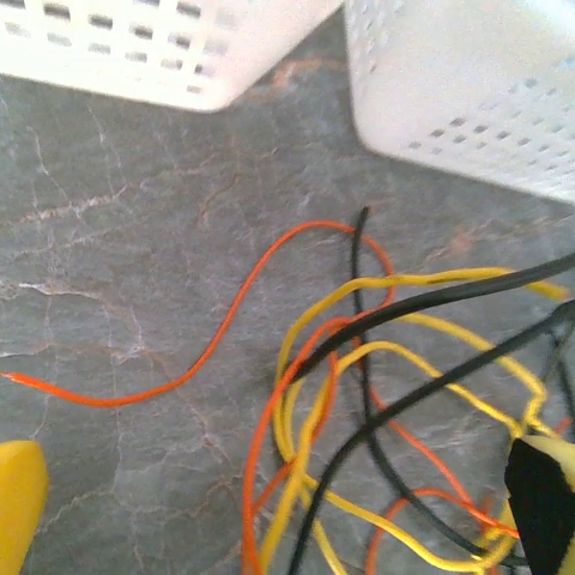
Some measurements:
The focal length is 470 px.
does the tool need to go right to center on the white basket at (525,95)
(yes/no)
yes

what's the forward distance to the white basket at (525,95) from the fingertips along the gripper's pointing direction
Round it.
9 centimeters

